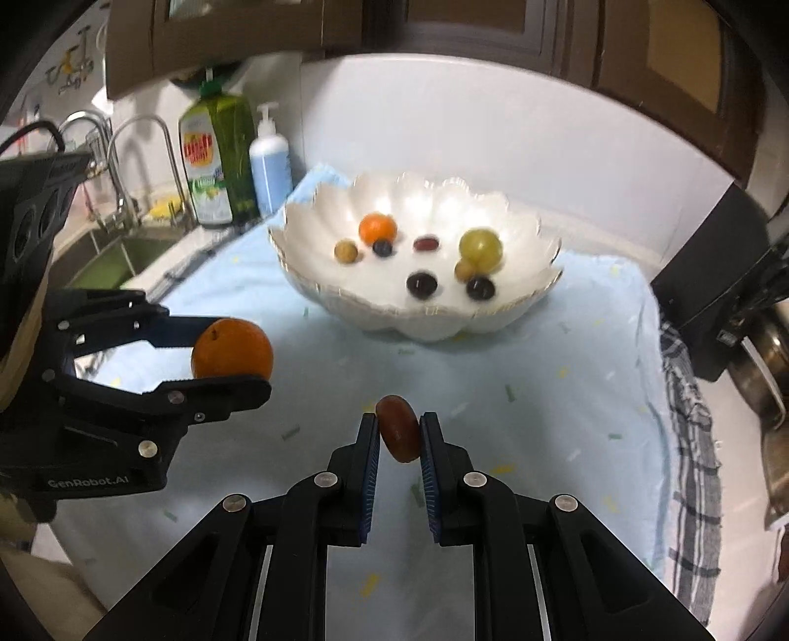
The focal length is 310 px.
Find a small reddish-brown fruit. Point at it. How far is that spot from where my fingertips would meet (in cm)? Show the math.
Where the fingertips would meet: pixel (401, 423), depth ≈ 12.9 cm
Small reddish-brown fruit: pixel (398, 428), depth ≈ 11.4 cm
Forward = object depth - fingertip depth = 11.4 - 12.9 = -1.5 cm
Right of the fingertips ≈ -0.1 cm
Down from the fingertips ≈ -0.2 cm
Total distance = sqrt(forward^2 + right^2 + down^2) = sqrt((-1.5)^2 + (-0.1)^2 + (-0.2)^2) = 1.5 cm
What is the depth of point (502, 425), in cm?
20.4
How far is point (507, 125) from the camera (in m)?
0.30
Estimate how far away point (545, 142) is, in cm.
29.7
